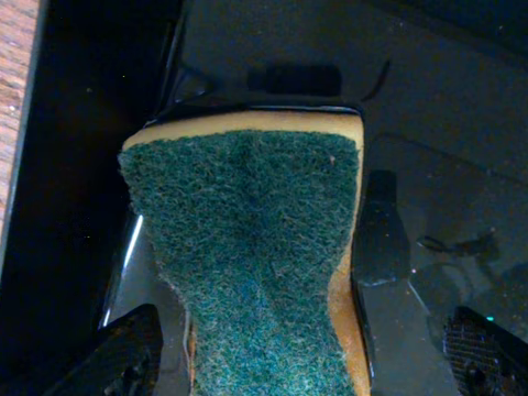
From the fingertips, how would one move along the gripper's axes to arrive at the sponge? Reply in plain English. Answer: Move 1.2 cm left, 4.1 cm up and 0.3 cm forward.
